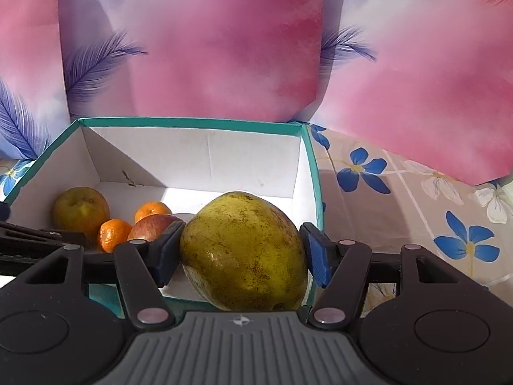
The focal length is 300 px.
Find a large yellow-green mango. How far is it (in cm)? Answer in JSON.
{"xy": [243, 251], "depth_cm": 10.5}
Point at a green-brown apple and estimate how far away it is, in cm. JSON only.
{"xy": [80, 211], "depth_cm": 28.5}
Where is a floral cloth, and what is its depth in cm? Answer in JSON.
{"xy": [438, 227], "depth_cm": 31.7}
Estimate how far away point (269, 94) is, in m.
0.471
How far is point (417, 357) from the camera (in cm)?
3.9
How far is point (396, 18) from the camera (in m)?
0.354
